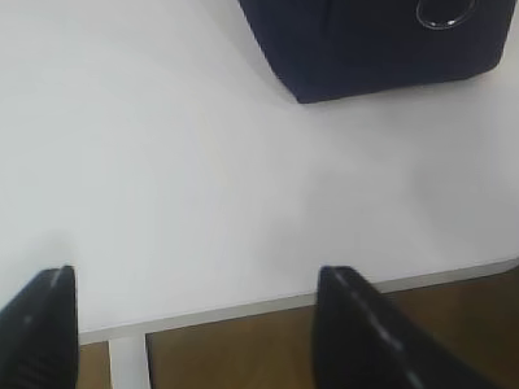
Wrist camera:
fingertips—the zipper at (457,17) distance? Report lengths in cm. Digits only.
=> 35.7
